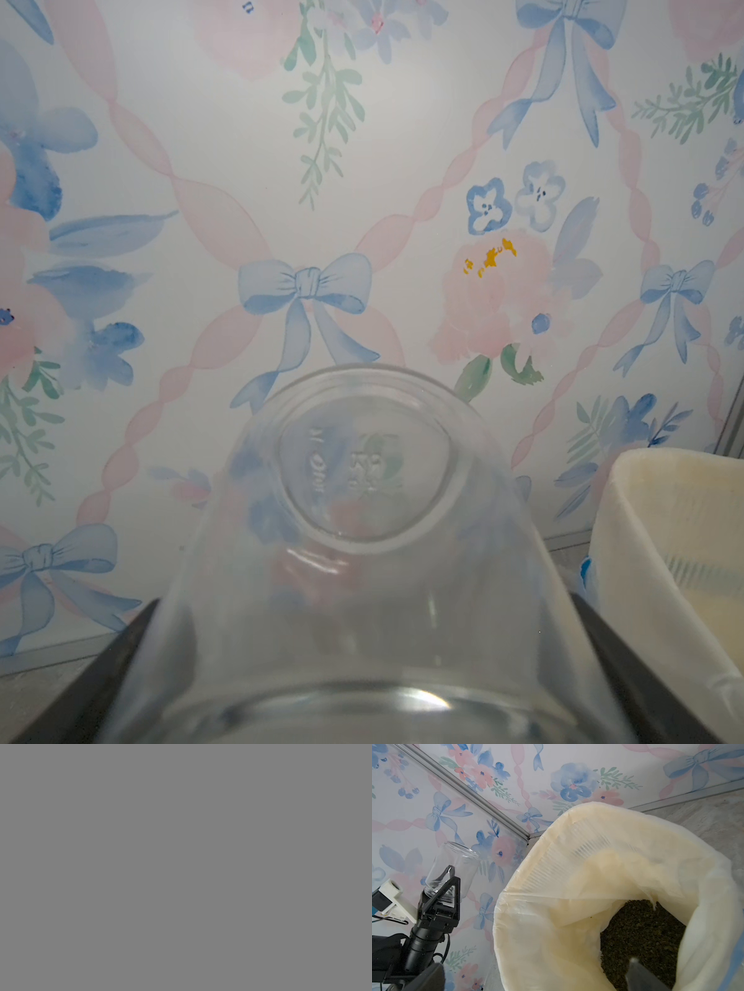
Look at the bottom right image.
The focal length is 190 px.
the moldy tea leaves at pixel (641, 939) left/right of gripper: right
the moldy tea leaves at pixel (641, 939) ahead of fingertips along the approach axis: 22.5 centimetres
